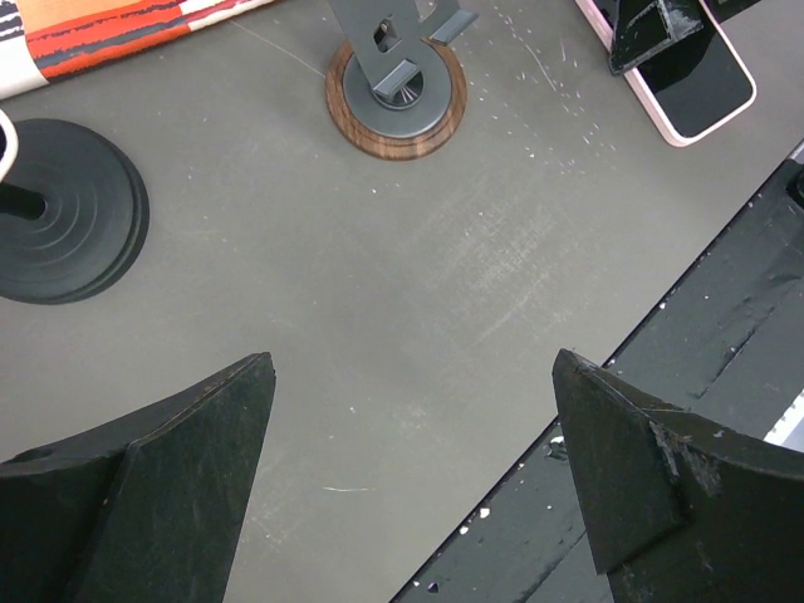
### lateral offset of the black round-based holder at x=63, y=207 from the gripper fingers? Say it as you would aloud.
Left twenty centimetres.

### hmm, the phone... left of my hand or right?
Right.

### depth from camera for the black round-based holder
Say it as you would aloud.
Twenty-eight centimetres.

